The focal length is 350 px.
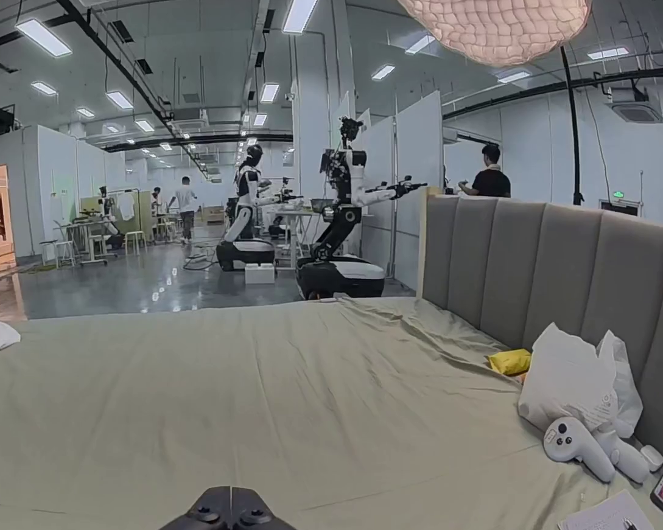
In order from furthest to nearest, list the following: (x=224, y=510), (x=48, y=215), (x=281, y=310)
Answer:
(x=48, y=215), (x=281, y=310), (x=224, y=510)

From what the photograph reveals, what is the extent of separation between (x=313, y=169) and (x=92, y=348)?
5555 mm

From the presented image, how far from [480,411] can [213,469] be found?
1.411 feet

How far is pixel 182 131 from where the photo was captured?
6720 mm

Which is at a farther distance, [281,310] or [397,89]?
[397,89]

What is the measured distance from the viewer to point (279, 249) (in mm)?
4430

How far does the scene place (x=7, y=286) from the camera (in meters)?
3.53

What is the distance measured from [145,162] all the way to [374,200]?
5674 mm

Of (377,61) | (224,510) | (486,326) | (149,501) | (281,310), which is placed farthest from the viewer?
(377,61)

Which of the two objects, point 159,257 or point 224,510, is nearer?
point 224,510

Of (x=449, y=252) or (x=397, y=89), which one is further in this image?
(x=397, y=89)

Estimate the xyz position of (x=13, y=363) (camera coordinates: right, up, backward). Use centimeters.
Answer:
(-69.6, -18.9, -51.1)

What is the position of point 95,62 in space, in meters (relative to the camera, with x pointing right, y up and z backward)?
(-4.010, 4.212, -4.920)

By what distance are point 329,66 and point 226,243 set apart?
156.03 inches

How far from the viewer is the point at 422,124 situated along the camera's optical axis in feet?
9.55

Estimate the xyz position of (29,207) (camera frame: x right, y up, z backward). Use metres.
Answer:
(-5.652, 1.500, -4.929)

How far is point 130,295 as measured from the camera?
10.347 ft

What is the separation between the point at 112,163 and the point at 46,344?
6.94 metres

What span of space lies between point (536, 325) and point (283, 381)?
57.7 cm

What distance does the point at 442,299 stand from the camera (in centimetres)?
107.5

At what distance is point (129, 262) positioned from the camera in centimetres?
484.7

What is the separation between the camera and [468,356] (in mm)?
722

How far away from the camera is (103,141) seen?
6061mm
